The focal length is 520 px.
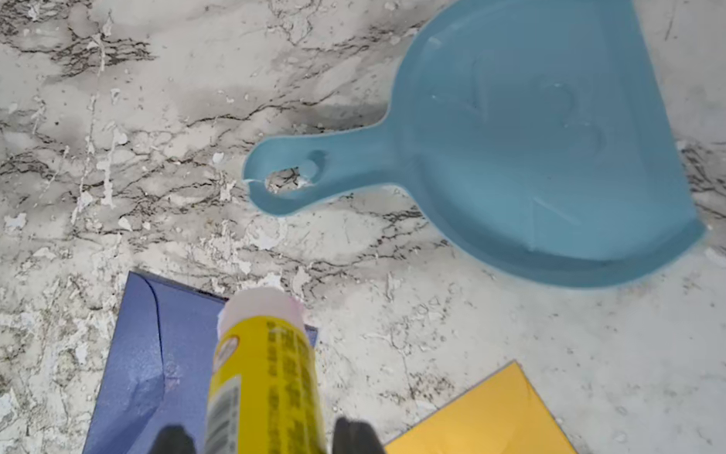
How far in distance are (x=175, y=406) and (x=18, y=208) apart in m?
0.148

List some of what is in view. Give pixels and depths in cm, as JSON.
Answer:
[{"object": "glue stick", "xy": [262, 369], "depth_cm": 9.8}]

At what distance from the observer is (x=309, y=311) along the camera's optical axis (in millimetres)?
283

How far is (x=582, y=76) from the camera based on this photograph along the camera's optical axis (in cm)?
28.7

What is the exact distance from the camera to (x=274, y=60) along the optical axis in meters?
0.290

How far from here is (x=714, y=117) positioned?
0.289 m

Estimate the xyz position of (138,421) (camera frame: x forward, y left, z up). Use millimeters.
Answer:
(278, 124, -100)

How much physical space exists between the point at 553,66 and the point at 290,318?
22.6 centimetres

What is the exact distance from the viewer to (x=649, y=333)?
0.930 feet

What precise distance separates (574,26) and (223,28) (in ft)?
0.618

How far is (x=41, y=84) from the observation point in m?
0.289

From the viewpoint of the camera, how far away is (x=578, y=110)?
0.287m

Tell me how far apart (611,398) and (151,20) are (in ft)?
1.006

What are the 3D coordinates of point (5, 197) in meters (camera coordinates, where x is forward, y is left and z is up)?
(0.285, 0.222, 0.015)

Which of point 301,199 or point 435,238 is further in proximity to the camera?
point 435,238

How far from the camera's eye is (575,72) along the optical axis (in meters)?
0.287
